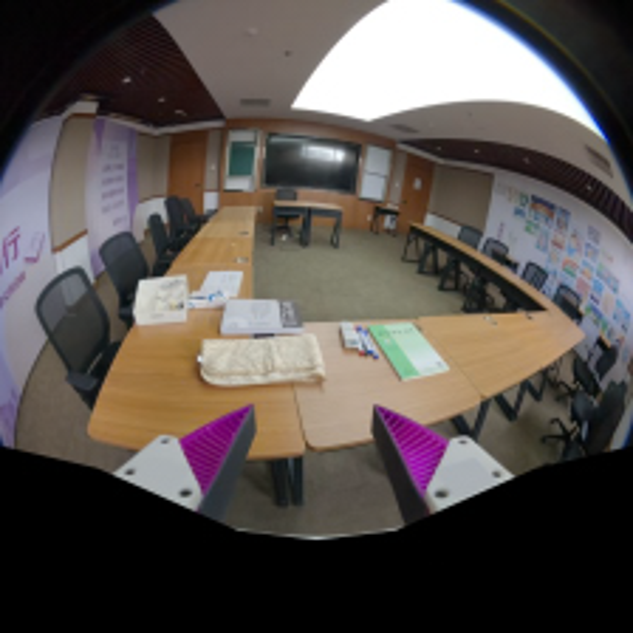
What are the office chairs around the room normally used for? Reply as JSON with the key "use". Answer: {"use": "sitting"}
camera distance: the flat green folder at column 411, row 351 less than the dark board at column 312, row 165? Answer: yes
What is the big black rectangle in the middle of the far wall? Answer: A large display screen
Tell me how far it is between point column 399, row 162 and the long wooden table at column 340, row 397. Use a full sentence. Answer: The vector from point column 399, row 162 to the long wooden table at column 340, row 397 has a length of 690 centimeters.
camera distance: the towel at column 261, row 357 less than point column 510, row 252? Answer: yes
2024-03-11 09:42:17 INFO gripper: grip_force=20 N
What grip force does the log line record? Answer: The log line records a grip force of 20 N.
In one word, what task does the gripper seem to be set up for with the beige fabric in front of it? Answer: Folding
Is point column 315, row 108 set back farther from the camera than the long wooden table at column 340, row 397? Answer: yes
